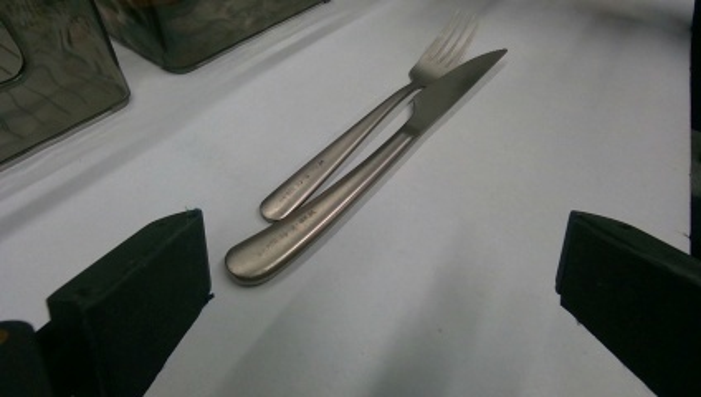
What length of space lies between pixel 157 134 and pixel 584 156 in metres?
0.226

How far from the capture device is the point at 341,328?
0.126m

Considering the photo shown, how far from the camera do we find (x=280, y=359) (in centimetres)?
11.7

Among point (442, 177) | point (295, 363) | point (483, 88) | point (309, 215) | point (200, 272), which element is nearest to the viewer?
point (200, 272)

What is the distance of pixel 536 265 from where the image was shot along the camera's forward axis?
0.153 m

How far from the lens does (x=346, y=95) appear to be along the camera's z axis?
20.8cm

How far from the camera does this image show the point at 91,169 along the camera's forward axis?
0.153m

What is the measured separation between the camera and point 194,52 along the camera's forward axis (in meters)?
0.197

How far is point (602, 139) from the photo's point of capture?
213 mm

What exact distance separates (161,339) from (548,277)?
145 millimetres

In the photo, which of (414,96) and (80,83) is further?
(414,96)

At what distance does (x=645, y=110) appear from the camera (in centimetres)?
24.0

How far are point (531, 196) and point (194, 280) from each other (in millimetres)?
160

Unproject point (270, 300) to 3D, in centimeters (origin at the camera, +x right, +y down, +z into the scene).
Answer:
(-2.9, 3.6, 12.8)

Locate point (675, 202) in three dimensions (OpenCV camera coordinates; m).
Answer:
(0.171, 0.002, 0.188)

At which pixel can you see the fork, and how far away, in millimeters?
(356, 144), 181 millimeters

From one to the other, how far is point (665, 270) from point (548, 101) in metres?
0.198

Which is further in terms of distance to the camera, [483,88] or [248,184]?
[483,88]
